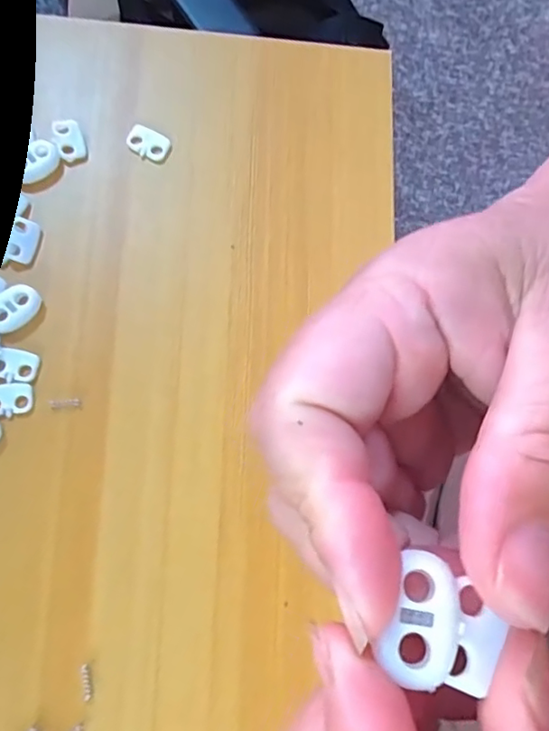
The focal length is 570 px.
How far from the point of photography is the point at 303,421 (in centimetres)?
10.0

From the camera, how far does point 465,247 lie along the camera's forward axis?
113mm

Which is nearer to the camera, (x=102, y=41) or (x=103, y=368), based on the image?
(x=103, y=368)

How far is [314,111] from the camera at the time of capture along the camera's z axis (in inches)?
10.60

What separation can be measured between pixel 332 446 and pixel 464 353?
36mm

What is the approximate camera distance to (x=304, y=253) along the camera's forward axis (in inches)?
9.99

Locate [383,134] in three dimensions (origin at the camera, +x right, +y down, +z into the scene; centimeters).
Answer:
(5.1, -10.9, 27.0)

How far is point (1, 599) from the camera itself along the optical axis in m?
0.206

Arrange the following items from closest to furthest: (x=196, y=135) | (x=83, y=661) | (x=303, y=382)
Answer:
(x=303, y=382) < (x=83, y=661) < (x=196, y=135)

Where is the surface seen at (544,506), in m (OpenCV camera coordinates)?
(0.046, 0.024, 0.096)

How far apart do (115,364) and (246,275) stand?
6.7 cm

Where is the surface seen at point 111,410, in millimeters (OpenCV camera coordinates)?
(-65, 18, 228)

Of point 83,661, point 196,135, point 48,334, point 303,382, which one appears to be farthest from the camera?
point 196,135

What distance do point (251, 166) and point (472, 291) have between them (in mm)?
173

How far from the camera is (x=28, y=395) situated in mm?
226

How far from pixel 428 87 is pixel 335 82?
767 mm

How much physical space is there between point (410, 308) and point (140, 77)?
0.217 metres

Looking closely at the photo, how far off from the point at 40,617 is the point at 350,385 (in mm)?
167

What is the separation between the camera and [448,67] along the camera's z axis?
949 millimetres

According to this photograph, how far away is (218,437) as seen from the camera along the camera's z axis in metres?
0.230

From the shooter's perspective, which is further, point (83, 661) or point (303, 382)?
point (83, 661)

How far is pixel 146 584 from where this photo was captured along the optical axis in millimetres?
213

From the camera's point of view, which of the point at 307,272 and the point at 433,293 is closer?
the point at 433,293
